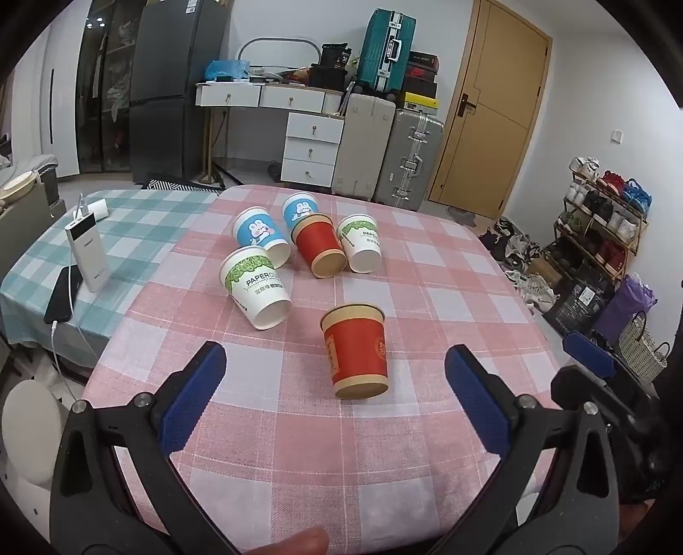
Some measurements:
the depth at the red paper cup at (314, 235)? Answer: I'd estimate 399 mm.
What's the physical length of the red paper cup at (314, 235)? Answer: It's 102 mm long.
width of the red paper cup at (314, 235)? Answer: Roughly 59 mm.
